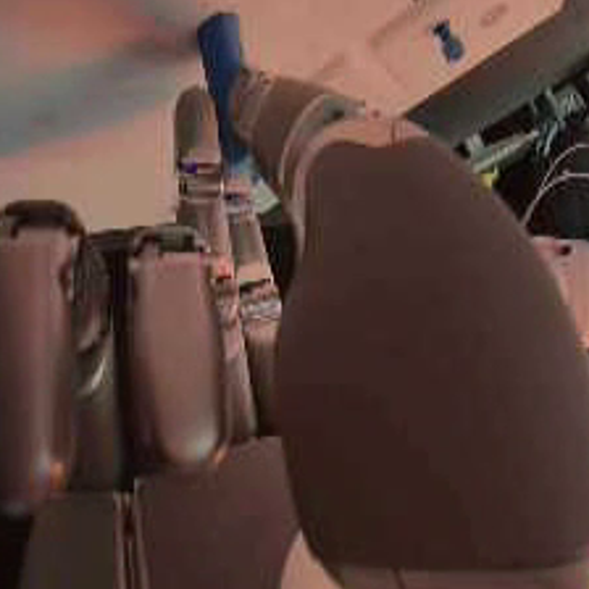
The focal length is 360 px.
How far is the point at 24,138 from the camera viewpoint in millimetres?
121

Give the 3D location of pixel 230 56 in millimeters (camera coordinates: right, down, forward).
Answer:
(-23, -65, 110)

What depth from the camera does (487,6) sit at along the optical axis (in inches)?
7.10

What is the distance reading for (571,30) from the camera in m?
0.290

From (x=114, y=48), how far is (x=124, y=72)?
0.013 metres

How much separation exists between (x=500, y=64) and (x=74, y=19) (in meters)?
0.389

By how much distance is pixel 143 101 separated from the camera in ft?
0.471

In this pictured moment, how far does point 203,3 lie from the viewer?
0.110 m

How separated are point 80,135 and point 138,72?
0.042m

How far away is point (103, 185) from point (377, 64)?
7.29 inches

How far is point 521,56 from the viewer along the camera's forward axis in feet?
1.013

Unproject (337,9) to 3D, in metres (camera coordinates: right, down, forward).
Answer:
(0.020, -0.109, 0.145)

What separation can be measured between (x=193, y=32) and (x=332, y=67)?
0.320 ft

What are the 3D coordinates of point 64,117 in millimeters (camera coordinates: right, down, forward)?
(-100, -57, 125)

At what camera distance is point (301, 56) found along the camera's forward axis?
0.554 ft

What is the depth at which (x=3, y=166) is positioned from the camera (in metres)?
0.129

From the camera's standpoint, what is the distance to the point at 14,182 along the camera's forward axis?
0.143m
